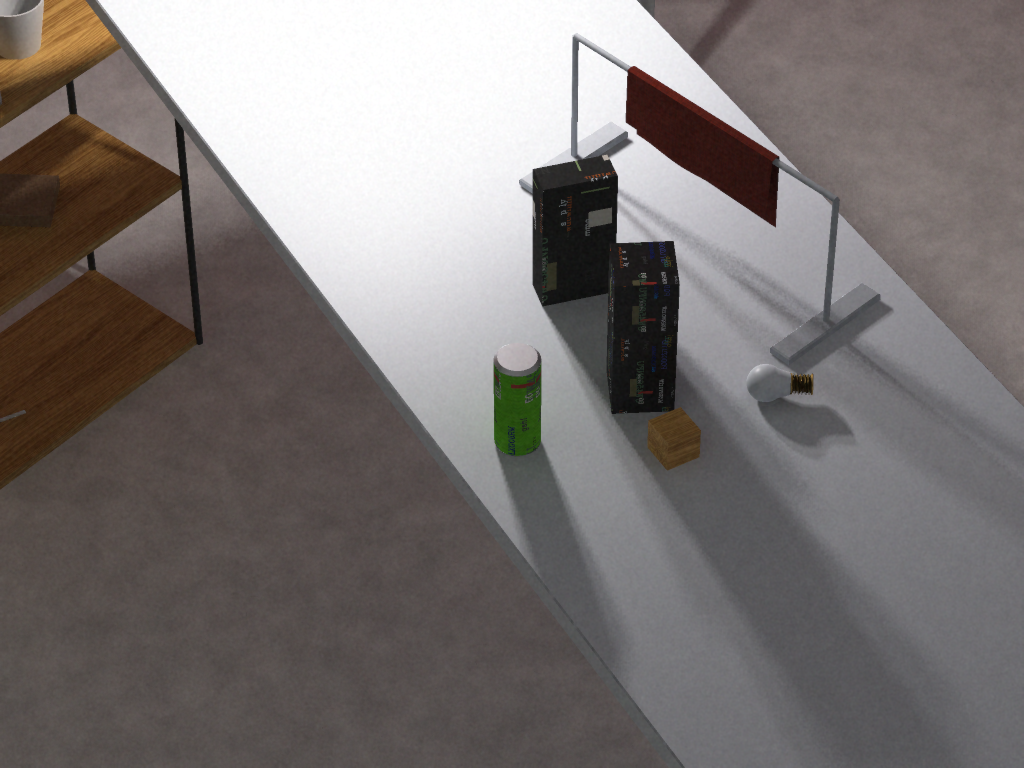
Check whether the distance from the camera to the bulb located at [776, 383] exceeds 200 cm. Return a boolean. -> true
The box located at [642, 326] is how far from the camera? In cm, please. Digits only. -> 376
What's the camera's distance to the spot at pixel [545, 363]? In cm, please. Digits only. -> 391
Does the camera see the spot at pixel [424, 735] from a shorter distance than the block located at [674, 438]? Return a boolean. -> false
The spot at pixel [545, 363] and the can located at [517, 399]: distance? In cm, please. Digits only. -> 18
What's the depth of the can located at [517, 399] in this frame? In cm, please. Digits only. -> 374
From the camera's point of view, is the spot at pixel [607, 130] more than 1000 cm away? Return a boolean. -> false
If I'm looking through this camera, how far away is the spot at pixel [814, 402]? In cm, please. Digits only. -> 387
